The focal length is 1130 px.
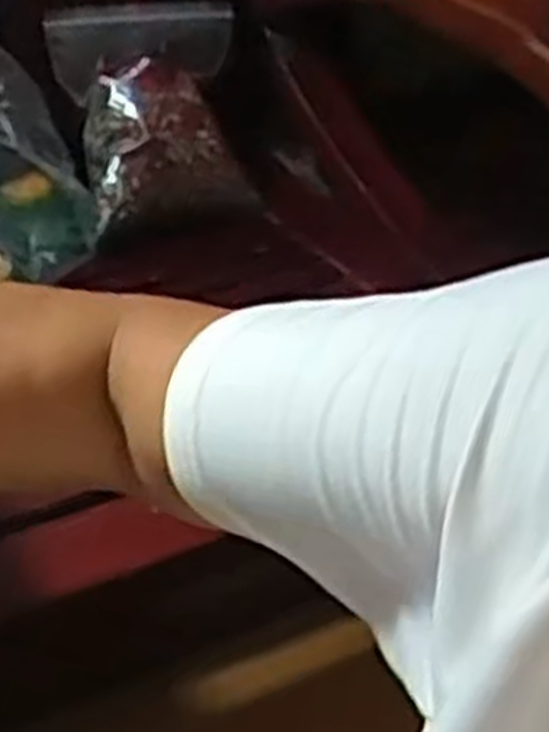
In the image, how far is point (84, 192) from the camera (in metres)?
1.016

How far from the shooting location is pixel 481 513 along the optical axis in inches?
11.00

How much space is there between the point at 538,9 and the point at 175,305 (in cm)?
55.4

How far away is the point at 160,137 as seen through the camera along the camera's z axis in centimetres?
102.3

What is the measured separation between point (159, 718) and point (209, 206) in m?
0.458

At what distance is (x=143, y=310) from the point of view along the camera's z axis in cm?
43.3

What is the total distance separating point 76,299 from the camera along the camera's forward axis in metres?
0.435

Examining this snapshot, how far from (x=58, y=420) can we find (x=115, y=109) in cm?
65.7

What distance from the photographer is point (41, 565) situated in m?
0.708

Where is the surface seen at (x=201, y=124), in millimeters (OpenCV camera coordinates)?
(-66, -212, 1040)

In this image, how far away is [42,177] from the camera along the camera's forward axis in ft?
3.355

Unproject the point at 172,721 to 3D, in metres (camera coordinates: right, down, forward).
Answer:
(-0.092, 0.319, 0.982)

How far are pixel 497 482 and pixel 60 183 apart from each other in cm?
79.9

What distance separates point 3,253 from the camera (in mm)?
955

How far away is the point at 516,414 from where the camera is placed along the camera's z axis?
0.895ft

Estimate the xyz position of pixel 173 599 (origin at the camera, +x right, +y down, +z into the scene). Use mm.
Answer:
(-72, 166, 790)
